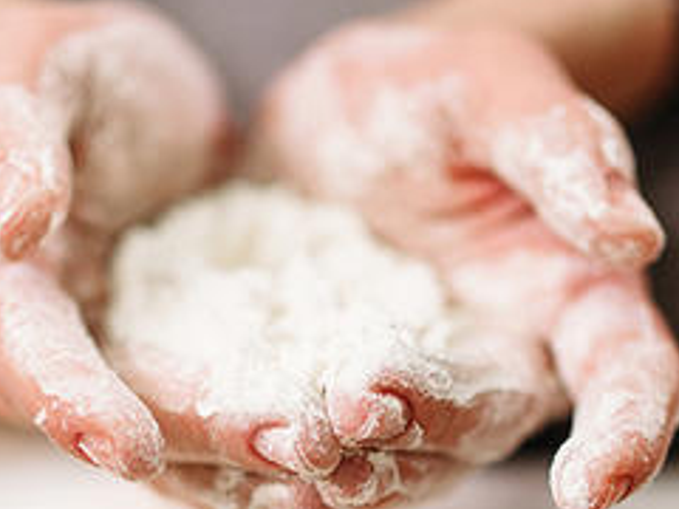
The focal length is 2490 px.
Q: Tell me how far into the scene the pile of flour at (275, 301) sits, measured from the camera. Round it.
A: 59 cm
